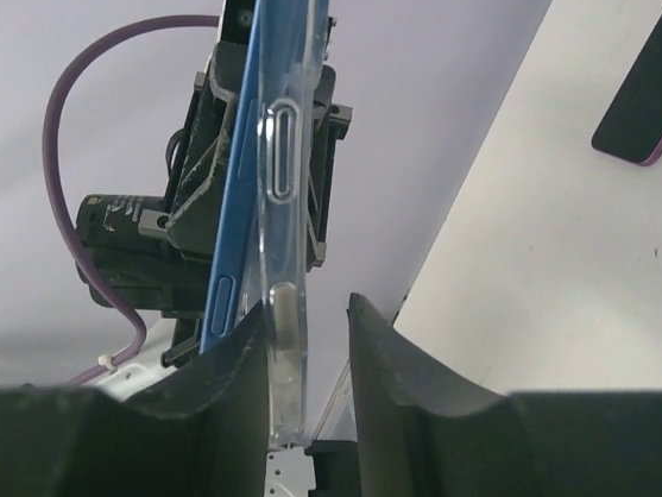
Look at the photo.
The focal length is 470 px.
Judging by depth only, is the point at column 533, row 150 nearer to the viewer than the point at column 145, row 450?
Answer: nope
What is the distance between the camera and the point at column 657, row 29? No need to be exact.
Answer: Relative to the camera, the point at column 657, row 29 sits at a depth of 39 cm.
depth of the point at column 146, row 6
No need to be exact.
Answer: Measured from the camera, the point at column 146, row 6 is 53 cm away.
